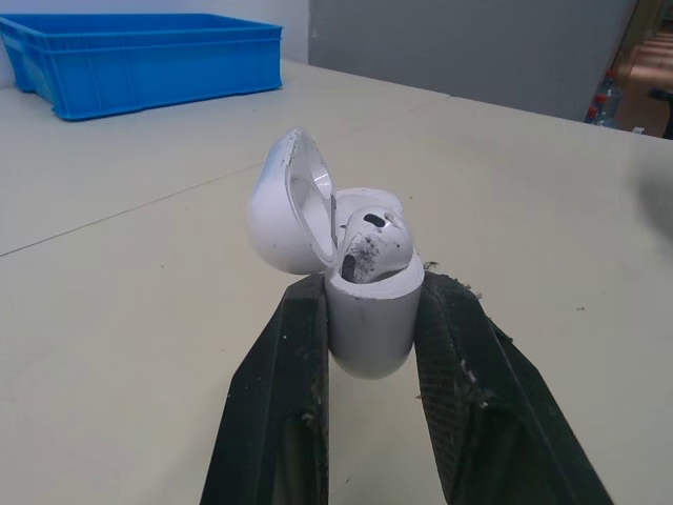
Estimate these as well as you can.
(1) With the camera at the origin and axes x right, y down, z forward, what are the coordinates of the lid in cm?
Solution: -0.8, -0.9, 7.5
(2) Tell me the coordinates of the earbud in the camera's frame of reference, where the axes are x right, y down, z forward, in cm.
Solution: 0.7, -0.1, 7.6
